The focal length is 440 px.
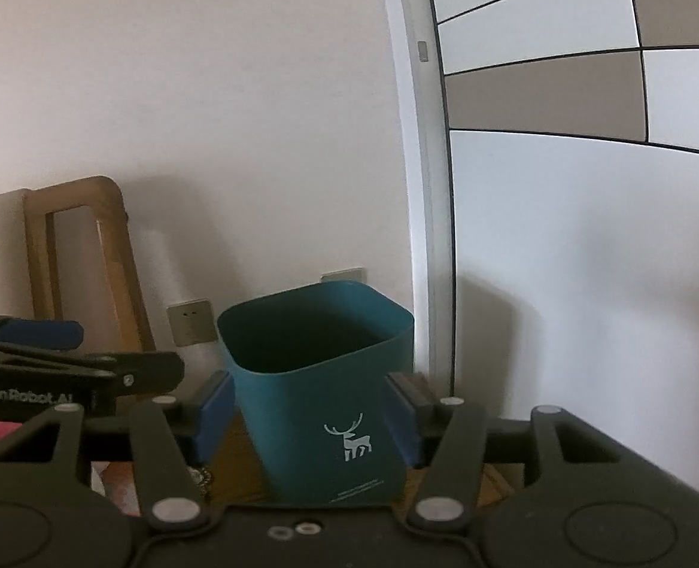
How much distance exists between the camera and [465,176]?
74.6 centimetres

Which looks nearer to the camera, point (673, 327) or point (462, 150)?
point (673, 327)

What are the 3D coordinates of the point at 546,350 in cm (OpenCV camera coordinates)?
(28.0, 9.3, 61.2)

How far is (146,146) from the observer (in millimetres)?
716

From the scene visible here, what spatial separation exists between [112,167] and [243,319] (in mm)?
362

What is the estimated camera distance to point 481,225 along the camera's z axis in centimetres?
73.0

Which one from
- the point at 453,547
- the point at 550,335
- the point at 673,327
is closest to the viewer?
the point at 453,547

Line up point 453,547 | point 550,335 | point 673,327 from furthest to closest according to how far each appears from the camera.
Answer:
point 550,335 > point 673,327 > point 453,547

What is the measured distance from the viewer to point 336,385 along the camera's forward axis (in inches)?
18.90

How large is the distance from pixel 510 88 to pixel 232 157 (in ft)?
1.526

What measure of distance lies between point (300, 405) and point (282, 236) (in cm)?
40.6

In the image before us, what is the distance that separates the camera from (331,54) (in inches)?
29.30

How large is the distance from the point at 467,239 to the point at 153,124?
57.5cm

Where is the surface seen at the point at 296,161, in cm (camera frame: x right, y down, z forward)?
(-9.0, -21.3, 78.4)

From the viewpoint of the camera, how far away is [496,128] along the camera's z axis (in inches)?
24.82

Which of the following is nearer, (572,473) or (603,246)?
(572,473)

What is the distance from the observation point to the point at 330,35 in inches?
28.88

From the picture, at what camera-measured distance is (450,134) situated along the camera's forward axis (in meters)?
0.760

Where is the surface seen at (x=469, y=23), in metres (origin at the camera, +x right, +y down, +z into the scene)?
(0.192, -0.399, 0.616)

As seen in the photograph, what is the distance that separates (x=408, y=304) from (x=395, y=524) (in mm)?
857

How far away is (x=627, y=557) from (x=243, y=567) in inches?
1.97

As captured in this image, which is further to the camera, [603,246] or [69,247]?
[69,247]

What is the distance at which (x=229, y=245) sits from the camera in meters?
0.797
